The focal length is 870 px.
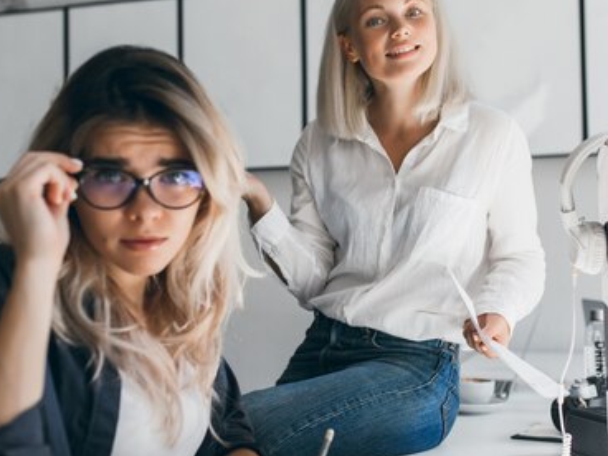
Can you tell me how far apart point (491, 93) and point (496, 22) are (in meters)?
0.23

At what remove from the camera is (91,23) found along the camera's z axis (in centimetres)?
335

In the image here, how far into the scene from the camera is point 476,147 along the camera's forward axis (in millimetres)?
1653

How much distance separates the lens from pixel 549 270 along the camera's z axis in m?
2.93

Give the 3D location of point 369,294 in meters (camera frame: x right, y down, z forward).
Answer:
(0.12, 0.12, 1.56)

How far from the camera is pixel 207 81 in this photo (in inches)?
126

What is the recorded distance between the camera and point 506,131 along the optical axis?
1671mm

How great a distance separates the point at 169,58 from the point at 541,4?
7.01 ft

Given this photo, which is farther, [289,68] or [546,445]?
[289,68]

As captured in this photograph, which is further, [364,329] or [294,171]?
[294,171]

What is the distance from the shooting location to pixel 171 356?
1.03 m

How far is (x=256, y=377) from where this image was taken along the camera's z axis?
10.5ft

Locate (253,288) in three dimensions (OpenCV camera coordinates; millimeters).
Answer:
(-185, 222, 3191)

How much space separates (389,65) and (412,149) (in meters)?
0.17

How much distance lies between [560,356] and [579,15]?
1.12 meters

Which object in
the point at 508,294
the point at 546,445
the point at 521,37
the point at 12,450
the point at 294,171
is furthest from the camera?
the point at 521,37

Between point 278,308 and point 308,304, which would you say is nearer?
point 308,304

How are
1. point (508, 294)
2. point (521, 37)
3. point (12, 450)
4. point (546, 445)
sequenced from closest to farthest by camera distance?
point (12, 450), point (546, 445), point (508, 294), point (521, 37)

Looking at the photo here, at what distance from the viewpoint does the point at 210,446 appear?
3.42 ft

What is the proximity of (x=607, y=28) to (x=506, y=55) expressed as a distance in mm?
324

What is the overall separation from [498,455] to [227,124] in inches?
23.2

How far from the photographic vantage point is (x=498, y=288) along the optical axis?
1.53 metres

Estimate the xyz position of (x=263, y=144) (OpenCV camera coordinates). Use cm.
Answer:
(-15, -30, 313)
